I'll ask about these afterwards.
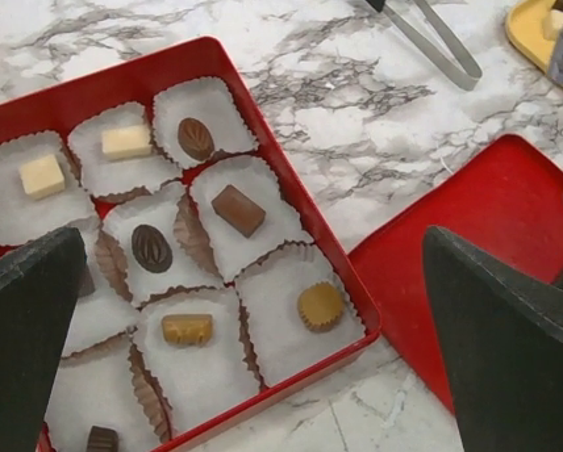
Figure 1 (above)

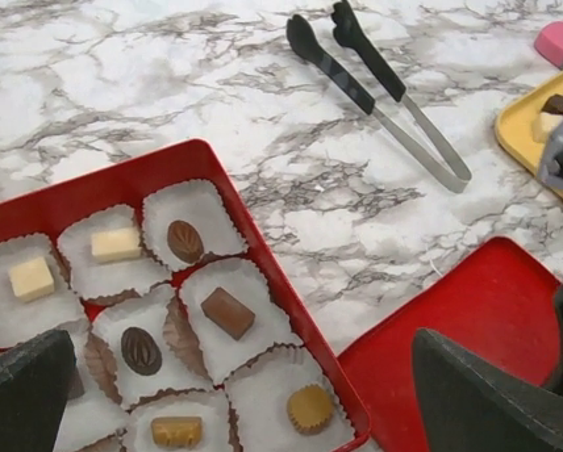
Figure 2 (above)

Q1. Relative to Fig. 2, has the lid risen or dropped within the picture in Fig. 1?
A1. risen

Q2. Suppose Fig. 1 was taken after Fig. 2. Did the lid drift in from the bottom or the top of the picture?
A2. the bottom

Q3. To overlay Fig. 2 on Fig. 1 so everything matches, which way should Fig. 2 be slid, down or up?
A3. up

